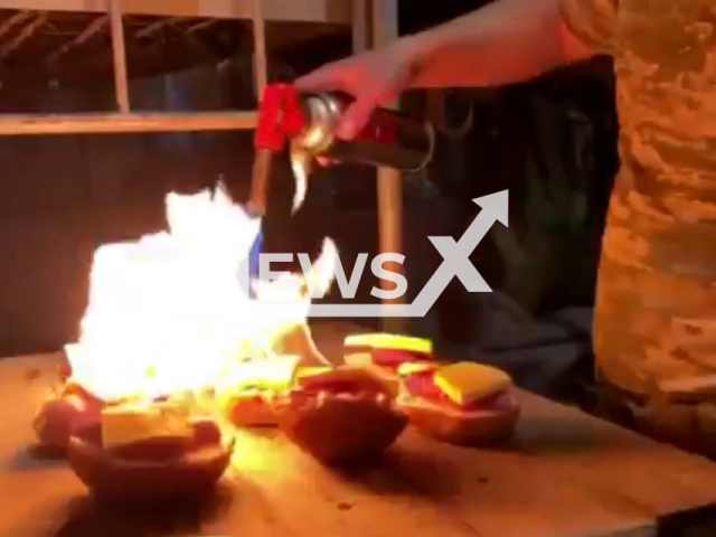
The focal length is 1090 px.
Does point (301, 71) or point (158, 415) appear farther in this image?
point (301, 71)

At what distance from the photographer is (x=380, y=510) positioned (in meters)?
0.64

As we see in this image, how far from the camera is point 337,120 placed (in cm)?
91

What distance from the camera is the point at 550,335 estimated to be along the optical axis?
1.42m

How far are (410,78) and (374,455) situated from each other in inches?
14.6

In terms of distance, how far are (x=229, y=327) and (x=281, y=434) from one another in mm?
162

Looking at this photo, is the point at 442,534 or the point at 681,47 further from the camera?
the point at 681,47

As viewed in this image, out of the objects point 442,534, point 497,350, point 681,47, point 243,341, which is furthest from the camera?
point 497,350

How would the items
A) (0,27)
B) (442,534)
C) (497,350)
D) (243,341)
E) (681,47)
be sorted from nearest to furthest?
(442,534) < (681,47) < (243,341) < (0,27) < (497,350)

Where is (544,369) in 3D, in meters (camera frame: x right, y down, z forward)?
(0.24, 0.13, 1.39)

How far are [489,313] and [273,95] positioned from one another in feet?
2.10

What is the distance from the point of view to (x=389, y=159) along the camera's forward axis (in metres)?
1.00

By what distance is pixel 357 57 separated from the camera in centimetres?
94

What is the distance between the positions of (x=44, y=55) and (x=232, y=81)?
0.22 m

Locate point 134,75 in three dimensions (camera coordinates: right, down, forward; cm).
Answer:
(-27, -23, 131)

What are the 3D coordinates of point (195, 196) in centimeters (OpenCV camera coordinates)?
(-20, -9, 132)

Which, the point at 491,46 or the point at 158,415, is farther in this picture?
the point at 491,46

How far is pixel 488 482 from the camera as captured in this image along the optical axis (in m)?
0.69

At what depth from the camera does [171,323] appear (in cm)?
92

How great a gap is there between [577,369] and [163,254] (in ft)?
1.97

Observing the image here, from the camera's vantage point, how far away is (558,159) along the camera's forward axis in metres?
1.42

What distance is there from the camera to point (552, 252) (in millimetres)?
1441

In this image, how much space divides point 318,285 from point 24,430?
0.53m
